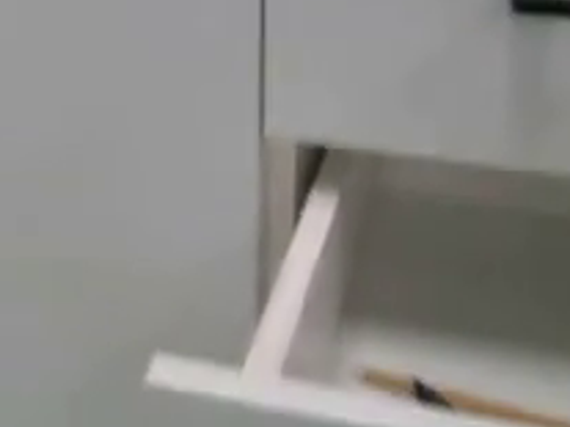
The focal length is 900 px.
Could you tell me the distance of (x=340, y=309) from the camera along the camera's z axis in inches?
24.90

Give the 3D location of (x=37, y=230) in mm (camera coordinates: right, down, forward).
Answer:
(-173, 11, 623)

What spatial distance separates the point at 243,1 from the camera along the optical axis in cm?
50.2

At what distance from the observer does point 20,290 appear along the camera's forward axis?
0.66 meters

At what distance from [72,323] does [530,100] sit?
363 mm

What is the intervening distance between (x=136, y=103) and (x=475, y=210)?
317mm

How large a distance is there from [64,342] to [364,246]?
0.787ft

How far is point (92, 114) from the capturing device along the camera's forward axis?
564 mm

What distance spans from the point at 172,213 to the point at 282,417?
0.26m

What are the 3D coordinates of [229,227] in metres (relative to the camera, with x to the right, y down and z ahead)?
(-0.037, 0.008, 0.584)

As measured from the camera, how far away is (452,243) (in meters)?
0.72

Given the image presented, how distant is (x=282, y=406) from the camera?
34.8 centimetres

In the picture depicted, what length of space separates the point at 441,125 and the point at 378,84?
43 millimetres

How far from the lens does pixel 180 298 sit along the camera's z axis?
625 millimetres

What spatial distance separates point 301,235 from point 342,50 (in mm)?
108

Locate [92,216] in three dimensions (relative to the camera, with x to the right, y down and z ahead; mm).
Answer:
(-131, 1, 606)

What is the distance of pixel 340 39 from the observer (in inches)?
19.76

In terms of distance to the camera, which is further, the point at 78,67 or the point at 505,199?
the point at 505,199

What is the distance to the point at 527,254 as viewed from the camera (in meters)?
0.71
